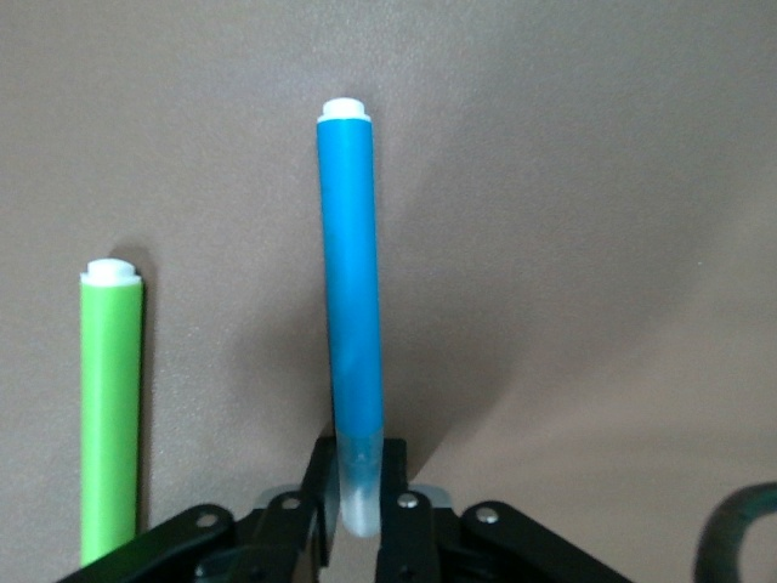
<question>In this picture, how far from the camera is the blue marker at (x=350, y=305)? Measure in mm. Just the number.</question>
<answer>132</answer>
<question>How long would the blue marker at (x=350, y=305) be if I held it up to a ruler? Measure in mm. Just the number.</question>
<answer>132</answer>
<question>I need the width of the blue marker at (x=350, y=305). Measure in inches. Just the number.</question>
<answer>0.6</answer>
